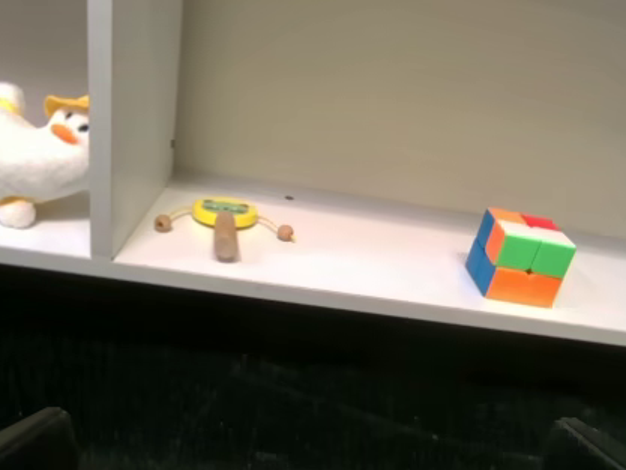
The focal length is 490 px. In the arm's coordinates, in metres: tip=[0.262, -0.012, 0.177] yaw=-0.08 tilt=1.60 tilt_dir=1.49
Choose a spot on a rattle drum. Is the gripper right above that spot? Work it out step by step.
Rattle drum: pixel (225, 222)
Going straight down, the gripper lands: below the picture
Error right in the picture ≈ -0.056 m
Error up in the picture ≈ 0.261 m
Picture right, in the arm's axes = (cos(yaw), sin(yaw)) = (cos(-0.08), sin(-0.08)) = (0.997, -0.080)
Picture up, in the arm's axes = (-sin(yaw), cos(yaw)) = (0.080, 0.997)
Move = error right × picture right + error up × picture up = -0.056 × (0.997, -0.080) + 0.261 × (0.080, 0.997) = (-0.035, 0.265) m
New position = tip + move = (0.262, -0.012) + (-0.035, 0.265) = (0.227, 0.253) m
Distance to move = √((-0.035)² + 0.265²) = 0.267 m
Lined up (within 0.02 m)? 0.267 ≥ 0.02, so no
